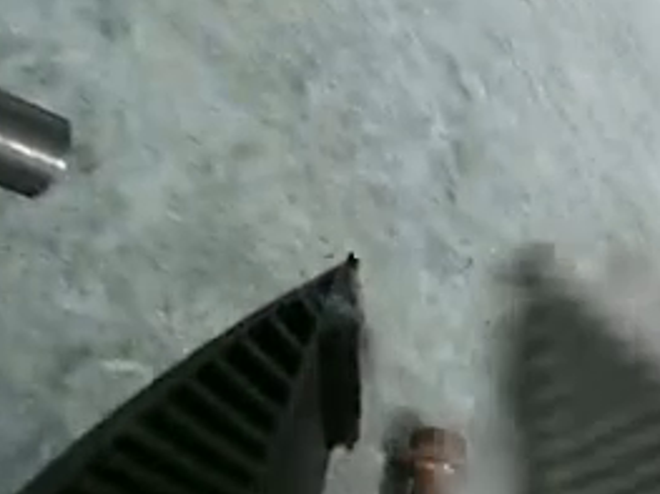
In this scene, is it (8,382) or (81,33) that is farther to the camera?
(81,33)

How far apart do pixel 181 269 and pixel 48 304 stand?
0.034 m

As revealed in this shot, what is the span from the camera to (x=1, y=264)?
22.6 cm

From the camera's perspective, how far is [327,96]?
0.309 meters

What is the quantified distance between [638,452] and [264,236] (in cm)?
18.4

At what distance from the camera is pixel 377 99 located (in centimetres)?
32.5

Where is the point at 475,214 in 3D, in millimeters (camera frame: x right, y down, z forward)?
(44, -10, 338)

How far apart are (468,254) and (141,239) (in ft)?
0.370

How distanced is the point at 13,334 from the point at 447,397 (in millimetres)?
123

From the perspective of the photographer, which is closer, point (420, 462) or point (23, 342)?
point (23, 342)

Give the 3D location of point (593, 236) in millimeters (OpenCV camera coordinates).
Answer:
(89, -3, 380)

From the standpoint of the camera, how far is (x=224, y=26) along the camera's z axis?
29.1 cm

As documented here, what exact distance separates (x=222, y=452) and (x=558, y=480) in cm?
3.0

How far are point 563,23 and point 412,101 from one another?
112mm

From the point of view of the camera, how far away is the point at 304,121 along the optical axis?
300mm

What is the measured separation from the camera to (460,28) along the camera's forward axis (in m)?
0.368

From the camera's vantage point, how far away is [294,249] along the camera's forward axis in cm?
28.2

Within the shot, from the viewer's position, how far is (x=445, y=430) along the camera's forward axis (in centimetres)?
28.1

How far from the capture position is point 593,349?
0.381 feet

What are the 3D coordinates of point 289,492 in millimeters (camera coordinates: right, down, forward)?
(-4, 24, 114)
